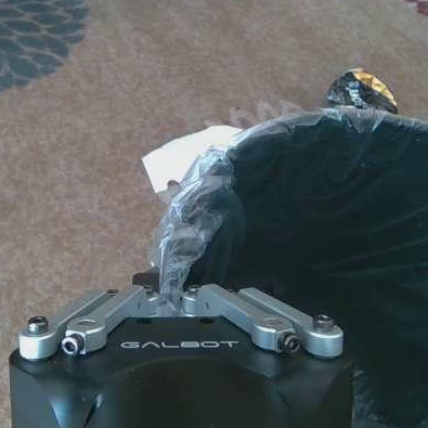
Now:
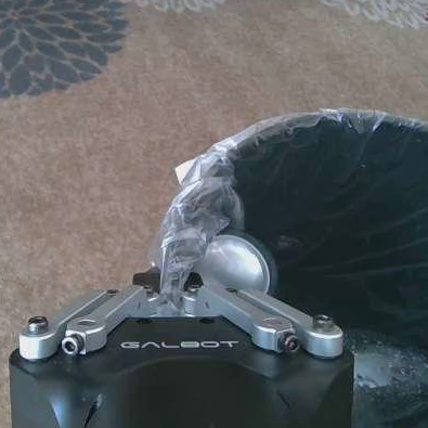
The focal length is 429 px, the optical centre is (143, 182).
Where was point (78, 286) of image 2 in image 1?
[47, 288]
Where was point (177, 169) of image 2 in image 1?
[144, 159]
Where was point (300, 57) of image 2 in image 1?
[268, 34]
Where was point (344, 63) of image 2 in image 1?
[313, 36]
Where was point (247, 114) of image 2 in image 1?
[216, 96]
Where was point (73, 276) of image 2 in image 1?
[41, 278]
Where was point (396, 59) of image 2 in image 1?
[366, 27]
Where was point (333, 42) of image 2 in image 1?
[301, 15]
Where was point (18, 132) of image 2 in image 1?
out of view
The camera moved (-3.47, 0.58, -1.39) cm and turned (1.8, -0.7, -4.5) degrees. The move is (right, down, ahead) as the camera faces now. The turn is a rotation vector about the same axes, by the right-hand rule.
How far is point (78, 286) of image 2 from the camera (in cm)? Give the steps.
Match in image 1: (47, 288)
Lens distortion: small
Without the rotation = (47, 288) rotated by (-1.8, 0.7, 4.5) degrees = (43, 294)
Disparity in x = 43 - 78 = -35 px
Pixels from centre = 43 - 143 = -100 px
Depth = (focal length * move right - pixels from centre * move ahead) / disparity = (429 * (-3.47) - (-100) * (-1.39)) / (-35) = (-1488.63 - 139) / (-35) = -1627.63 / (-35) = 46.5 cm
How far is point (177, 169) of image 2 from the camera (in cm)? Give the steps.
Match in image 1: (144, 159)
Lens distortion: small
Without the rotation = (144, 159) rotated by (-1.8, 0.7, 4.5) degrees = (151, 173)
Disparity in x = 151 - 177 = -26 px
Pixels from centre = 151 - 143 = 8 px
Depth = (focal length * move right - pixels from centre * move ahead) / disparity = (429 * (-3.47) - 8 * (-1.39)) / (-26) = (-1488.63 - (-11.12)) / (-26) = -1477.51 / (-26) = 56.8 cm
